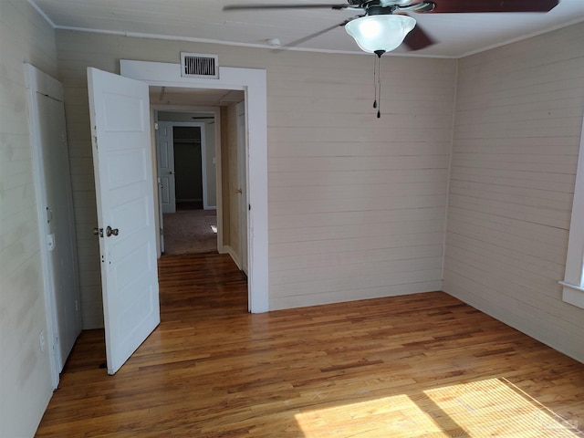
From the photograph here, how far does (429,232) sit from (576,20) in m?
2.11

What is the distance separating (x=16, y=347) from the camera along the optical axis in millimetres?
2004

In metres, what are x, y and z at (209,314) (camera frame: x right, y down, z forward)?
(-0.75, 0.86, 3.75)

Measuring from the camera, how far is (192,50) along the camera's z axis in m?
3.28

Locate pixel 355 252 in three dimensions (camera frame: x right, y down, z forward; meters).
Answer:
(0.61, 0.32, 4.02)

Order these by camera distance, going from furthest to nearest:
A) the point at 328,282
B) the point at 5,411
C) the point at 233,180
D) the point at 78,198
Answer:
1. the point at 233,180
2. the point at 328,282
3. the point at 78,198
4. the point at 5,411

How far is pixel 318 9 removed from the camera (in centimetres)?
250

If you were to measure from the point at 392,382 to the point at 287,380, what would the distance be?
68cm

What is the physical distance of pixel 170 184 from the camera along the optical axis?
374 inches

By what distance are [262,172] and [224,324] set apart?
4.40ft

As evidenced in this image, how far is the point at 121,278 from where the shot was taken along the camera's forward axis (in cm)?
281

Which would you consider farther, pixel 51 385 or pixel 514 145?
pixel 514 145

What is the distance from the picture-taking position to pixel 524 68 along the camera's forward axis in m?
3.24

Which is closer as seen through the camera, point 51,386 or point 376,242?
point 51,386

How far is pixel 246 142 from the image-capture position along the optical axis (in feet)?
11.7

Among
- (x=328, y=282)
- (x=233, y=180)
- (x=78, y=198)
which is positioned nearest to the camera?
(x=78, y=198)

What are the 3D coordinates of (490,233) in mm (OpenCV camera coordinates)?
(1751, 125, 3660)

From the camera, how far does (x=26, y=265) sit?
2.18m

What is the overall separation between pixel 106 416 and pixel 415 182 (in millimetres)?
3196

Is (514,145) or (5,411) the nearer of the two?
(5,411)

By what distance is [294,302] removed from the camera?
3.91 m

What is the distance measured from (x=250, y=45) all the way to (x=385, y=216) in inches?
78.1

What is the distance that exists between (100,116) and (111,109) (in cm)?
15
